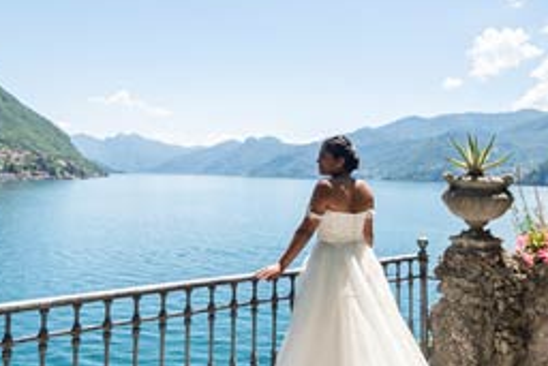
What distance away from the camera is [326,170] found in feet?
13.0

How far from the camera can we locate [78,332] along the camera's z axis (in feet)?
11.6

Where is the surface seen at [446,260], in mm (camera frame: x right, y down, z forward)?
(1621, 703, 5554)

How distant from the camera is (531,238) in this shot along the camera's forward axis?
5.83 meters

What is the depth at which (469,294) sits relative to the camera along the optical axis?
18.0ft

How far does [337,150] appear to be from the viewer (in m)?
3.94

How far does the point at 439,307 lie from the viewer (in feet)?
18.6

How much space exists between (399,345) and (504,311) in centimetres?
204

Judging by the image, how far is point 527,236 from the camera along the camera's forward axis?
591 centimetres

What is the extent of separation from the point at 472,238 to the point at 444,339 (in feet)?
3.19

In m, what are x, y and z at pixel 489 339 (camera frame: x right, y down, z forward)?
(1.99, 1.42, 5.51)

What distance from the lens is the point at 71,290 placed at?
1177 inches

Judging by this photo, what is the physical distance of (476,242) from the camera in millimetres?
5486

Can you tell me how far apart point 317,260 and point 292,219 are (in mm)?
71299

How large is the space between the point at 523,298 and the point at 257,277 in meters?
3.04

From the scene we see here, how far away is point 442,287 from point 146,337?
18.4 metres

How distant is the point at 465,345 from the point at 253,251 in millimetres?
40264

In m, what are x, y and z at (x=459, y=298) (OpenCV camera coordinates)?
(1.72, 1.05, 5.52)
